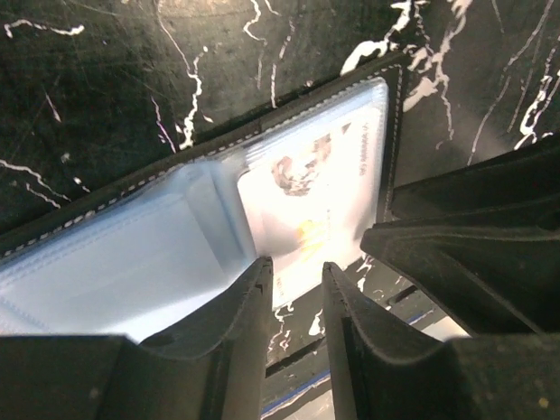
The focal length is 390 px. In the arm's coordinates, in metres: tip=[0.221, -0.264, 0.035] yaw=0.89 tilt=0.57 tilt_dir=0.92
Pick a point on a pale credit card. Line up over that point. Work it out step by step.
Pale credit card: pixel (318, 194)
Going straight down, the gripper lands at: (274, 239)
Offset right in the image ≈ 0.021 m
Offset up in the image ≈ 0.013 m
Image right, in the arm's axes = (cos(yaw), sin(yaw)) = (cos(0.89), sin(0.89)) = (0.629, 0.777)
Image up, in the arm's axes = (-sin(yaw), cos(yaw)) = (-0.777, 0.629)
Move = offset right × image right + offset up × image up = 0.021 × (0.629, 0.777) + 0.013 × (-0.777, 0.629) = (0.003, 0.024) m
New position = tip + move = (0.221, -0.264) + (0.003, 0.024) = (0.224, -0.240) m
Distance to move = √(0.003² + 0.024²) = 0.024 m
Lined up before moving (within 0.02 m)? 0.024 ≥ 0.02, so no
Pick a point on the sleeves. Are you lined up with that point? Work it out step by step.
Sleeves: pixel (133, 262)
Going straight down, the gripper lands at: (274, 239)
Offset right in the image ≈ -0.050 m
Offset up in the image ≈ 0.024 m (measured in the arm's xy plane; from this camera angle, the point appears below the landing spot)
Image right, in the arm's axes = (cos(yaw), sin(yaw)) = (cos(0.89), sin(0.89)) = (0.629, 0.777)
Image up, in the arm's axes = (-sin(yaw), cos(yaw)) = (-0.777, 0.629)
Move = offset right × image right + offset up × image up = -0.050 × (0.629, 0.777) + 0.024 × (-0.777, 0.629) = (-0.050, -0.024) m
New position = tip + move = (0.221, -0.264) + (-0.050, -0.024) = (0.171, -0.288) m
Distance to move = √((-0.050)² + (-0.024)²) = 0.055 m
Lined up (within 0.02 m)? 0.055 ≥ 0.02, so no
